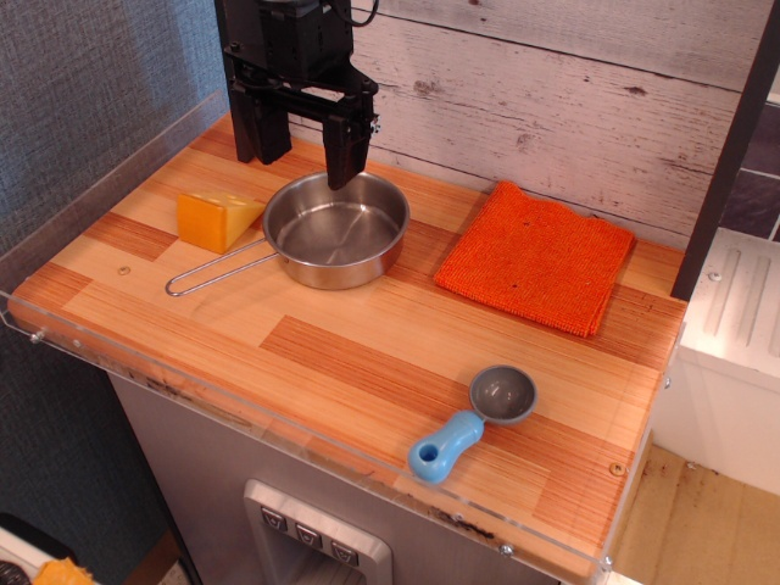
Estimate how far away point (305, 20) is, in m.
0.378
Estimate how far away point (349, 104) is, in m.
0.400
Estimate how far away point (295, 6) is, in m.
0.367
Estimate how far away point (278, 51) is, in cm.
39.6
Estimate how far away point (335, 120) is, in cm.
39.9
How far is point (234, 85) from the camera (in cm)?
42.9
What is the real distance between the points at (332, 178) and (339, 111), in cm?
4.4
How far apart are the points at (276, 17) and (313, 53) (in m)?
0.026
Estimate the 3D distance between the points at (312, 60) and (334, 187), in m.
0.074
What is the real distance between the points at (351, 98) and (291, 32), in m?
0.047
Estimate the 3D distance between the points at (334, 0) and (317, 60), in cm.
3.2
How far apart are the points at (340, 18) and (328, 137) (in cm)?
6.4
